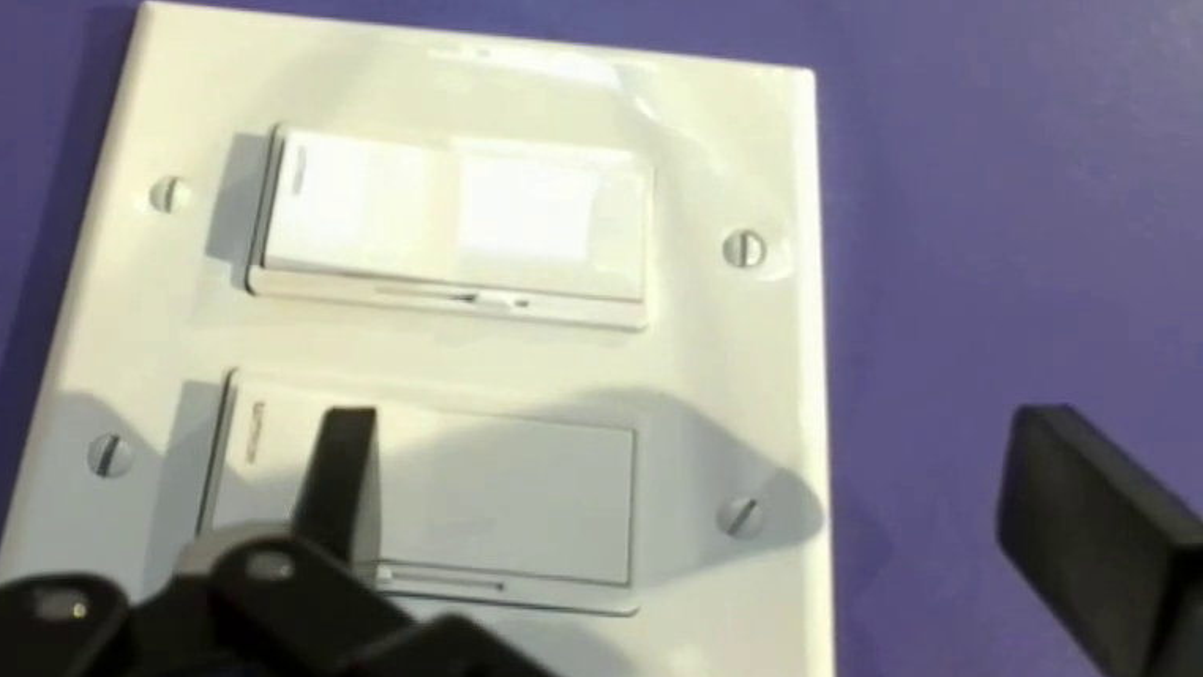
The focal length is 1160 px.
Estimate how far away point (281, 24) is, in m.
0.21
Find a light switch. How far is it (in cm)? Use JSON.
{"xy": [475, 226], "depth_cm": 19.4}
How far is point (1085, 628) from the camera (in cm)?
13.9
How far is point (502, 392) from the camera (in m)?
0.18
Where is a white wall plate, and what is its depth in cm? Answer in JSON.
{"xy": [594, 308], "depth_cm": 18.8}
